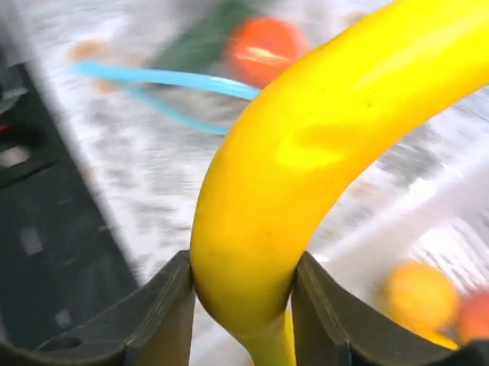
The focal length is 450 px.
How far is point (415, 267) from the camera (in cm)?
35.8
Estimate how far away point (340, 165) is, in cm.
11.0
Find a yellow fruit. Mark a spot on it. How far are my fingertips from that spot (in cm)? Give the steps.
Where the fingertips would meet: at (244, 260), depth: about 14.9 cm
Yellow fruit: at (423, 300), depth: about 34.7 cm
Ahead = object depth - fingertip depth = 34.7 - 14.9 = 19.8 cm
Right of the fingertips: about 13.8 cm
Down from the fingertips: about 5.7 cm
Total distance = sqrt(ahead^2 + right^2 + down^2) = sqrt(19.8^2 + 13.8^2 + 5.7^2) = 24.8 cm
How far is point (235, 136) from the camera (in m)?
0.12
